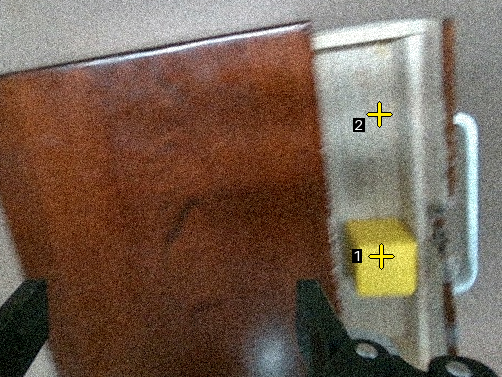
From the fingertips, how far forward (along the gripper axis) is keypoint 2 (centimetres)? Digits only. 21.5
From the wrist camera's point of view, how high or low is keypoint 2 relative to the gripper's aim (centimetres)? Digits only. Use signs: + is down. -5.8
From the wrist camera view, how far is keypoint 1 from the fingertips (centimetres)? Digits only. 25.1
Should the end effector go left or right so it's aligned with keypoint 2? right
